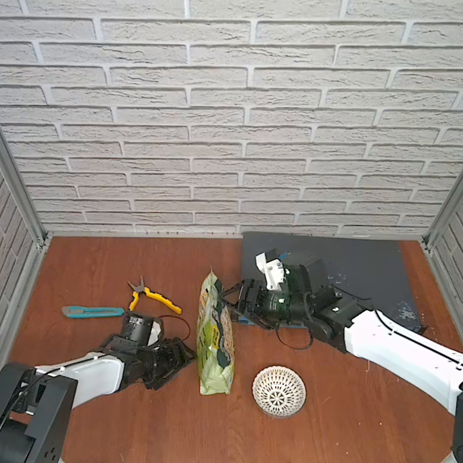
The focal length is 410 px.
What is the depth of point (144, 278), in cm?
111.4
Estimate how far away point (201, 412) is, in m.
0.902
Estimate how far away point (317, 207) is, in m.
1.200
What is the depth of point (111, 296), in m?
1.090
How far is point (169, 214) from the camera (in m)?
1.209
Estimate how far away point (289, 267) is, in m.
0.669
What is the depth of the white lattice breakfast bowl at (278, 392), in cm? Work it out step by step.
Real span ≈ 10.9 cm
Edge pixels: (260, 373), (297, 410)
Span in pixels = √((297 − 260)² + (410 − 373)²) = 52 px
Distance = focal length × real span / span in pixels = 410 × 10.9 / 52 = 85.9 cm
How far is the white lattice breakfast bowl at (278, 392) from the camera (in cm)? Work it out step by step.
Real span ≈ 11.3 cm
Edge pixels: (260, 410), (297, 373)
Span in pixels = √((297 − 260)² + (410 − 373)²) = 52 px
Distance = focal length × real span / span in pixels = 410 × 11.3 / 52 = 89.1 cm
